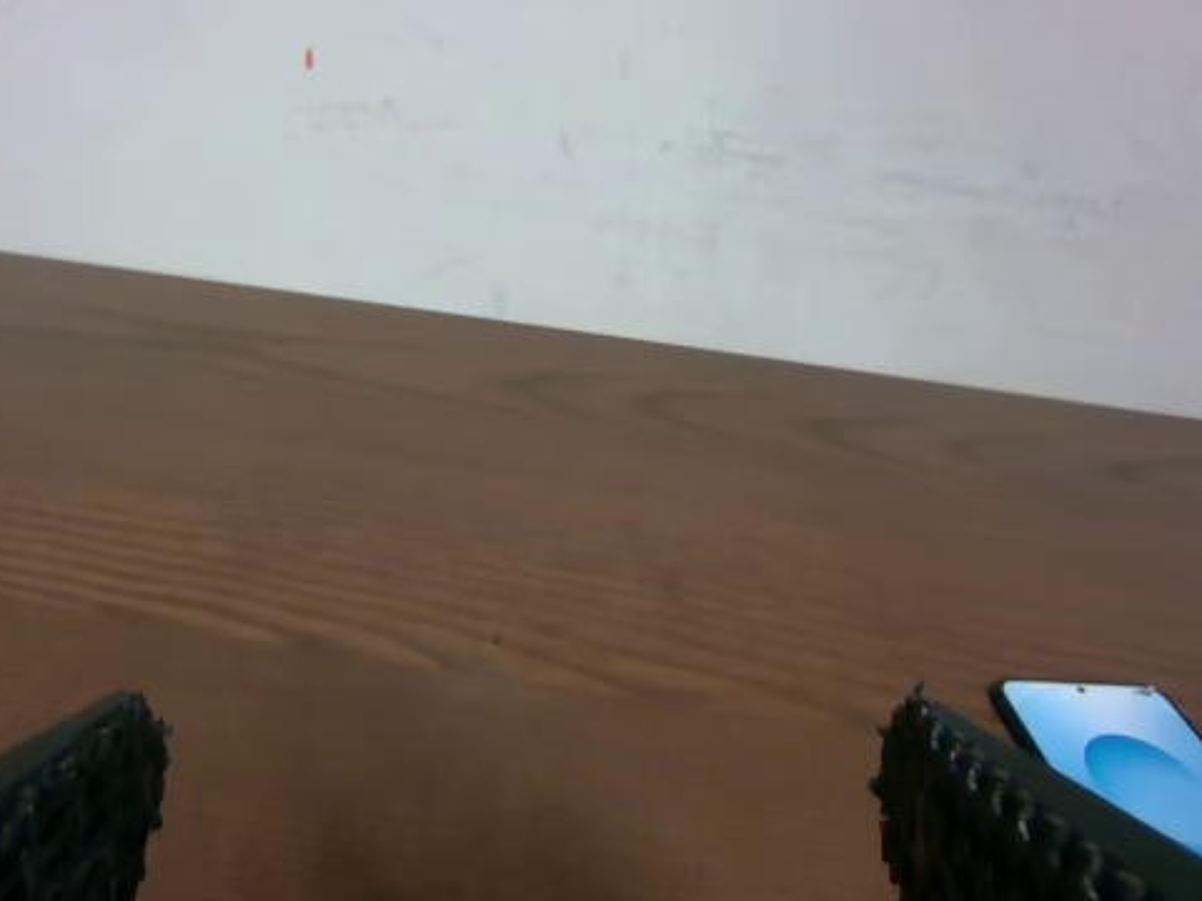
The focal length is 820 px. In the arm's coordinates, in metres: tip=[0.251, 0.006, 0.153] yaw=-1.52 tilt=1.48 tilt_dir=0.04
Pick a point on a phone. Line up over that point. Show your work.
Phone: pixel (1110, 734)
Spot straight below the gripper: below the picture
Offset right in the picture ≈ 0.249 m
Offset up in the picture ≈ 0.150 m
Picture right, in the arm's axes = (cos(yaw), sin(yaw)) = (cos(-1.52), sin(-1.52)) = (0.051, -0.999)
Picture up, in the arm's axes = (-sin(yaw), cos(yaw)) = (0.999, 0.051)
Move = offset right · picture right + offset up · picture up = 0.249 · (0.051, -0.999) + 0.150 · (0.999, 0.051) = (0.163, -0.241) m
Target = tip + move = (0.251, 0.006) + (0.163, -0.241) = (0.414, -0.235) m
Distance to move = √(0.163² + (-0.241)²) = 0.291 m
Already lined up (within 0.02 m)? 0.291 ≥ 0.02, so no
